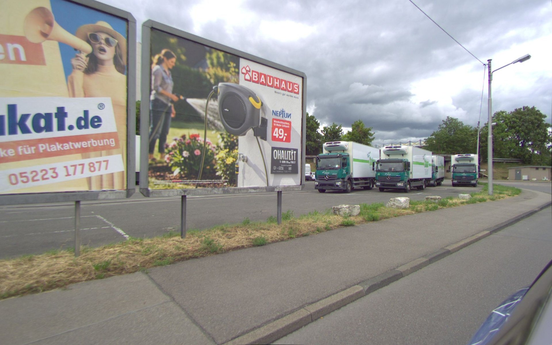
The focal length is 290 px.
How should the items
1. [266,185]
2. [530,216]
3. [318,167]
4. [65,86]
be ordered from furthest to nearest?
[318,167] > [530,216] > [266,185] > [65,86]

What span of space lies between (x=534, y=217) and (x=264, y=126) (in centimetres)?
1065

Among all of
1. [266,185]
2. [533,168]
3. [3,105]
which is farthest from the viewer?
[533,168]

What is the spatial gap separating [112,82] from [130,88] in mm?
250

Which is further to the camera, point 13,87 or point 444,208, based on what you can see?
point 444,208

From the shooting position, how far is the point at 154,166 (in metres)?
4.71

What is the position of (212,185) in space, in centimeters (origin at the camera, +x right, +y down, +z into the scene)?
(-113, 29, 539)

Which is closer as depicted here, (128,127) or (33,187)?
(33,187)

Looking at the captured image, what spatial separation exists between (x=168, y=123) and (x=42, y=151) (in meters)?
1.74

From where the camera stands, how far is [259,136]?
6.16m

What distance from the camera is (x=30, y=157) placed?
145 inches

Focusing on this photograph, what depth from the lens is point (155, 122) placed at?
4716mm

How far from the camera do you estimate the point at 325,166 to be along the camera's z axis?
21.8m

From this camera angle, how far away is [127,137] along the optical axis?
4.43m

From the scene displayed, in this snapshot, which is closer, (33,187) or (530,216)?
(33,187)

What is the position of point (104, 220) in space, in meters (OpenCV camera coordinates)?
(-4.78, 1.40, 8.14)

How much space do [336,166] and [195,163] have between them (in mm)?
17297

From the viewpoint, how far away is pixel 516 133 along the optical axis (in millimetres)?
74793

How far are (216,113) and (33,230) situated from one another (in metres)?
5.19

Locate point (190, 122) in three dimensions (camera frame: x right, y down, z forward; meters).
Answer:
(-1.46, -0.81, 5.10)

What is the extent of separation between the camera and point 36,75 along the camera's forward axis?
373cm

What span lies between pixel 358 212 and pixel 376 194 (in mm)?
11549

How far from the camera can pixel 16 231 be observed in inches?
255
